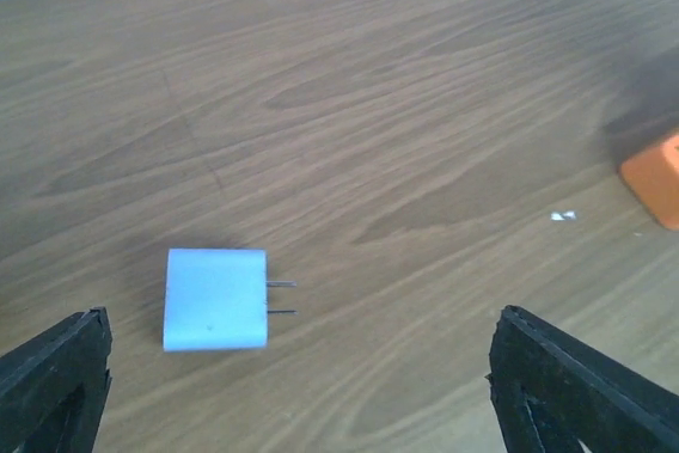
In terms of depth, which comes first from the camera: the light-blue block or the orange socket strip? The light-blue block is the nearer one.
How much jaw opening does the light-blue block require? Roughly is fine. 4 cm or so.
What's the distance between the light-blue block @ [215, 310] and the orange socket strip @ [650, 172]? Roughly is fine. Approximately 27 cm.
